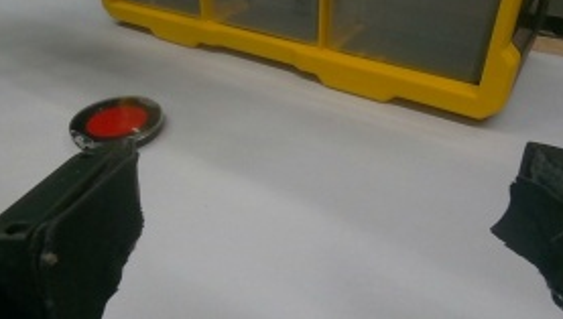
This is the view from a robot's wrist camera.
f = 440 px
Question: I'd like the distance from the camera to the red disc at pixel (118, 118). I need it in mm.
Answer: About 299 mm.

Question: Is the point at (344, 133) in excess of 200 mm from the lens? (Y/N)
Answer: Y.

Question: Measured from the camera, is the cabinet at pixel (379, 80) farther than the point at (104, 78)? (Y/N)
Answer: N.

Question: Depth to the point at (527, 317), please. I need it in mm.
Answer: About 184 mm.

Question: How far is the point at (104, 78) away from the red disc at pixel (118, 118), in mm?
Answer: About 85 mm.

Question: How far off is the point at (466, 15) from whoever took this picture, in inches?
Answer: About 10.6 in.

